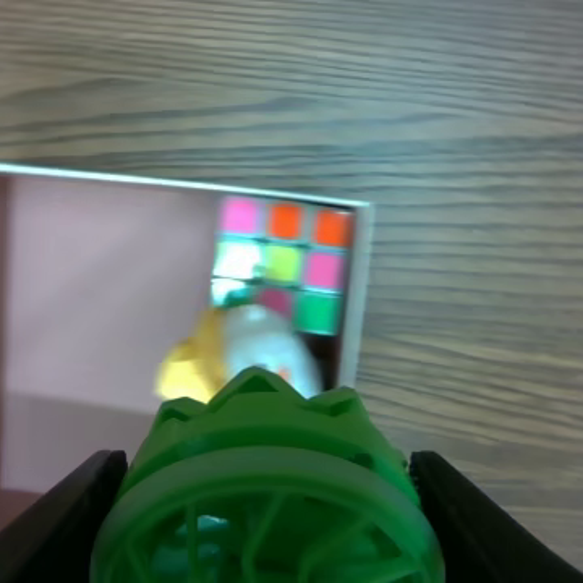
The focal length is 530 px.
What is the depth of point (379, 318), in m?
0.289
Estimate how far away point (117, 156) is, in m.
0.289
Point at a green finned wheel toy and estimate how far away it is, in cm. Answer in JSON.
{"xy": [268, 496], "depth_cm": 7.2}
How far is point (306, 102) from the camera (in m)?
0.278
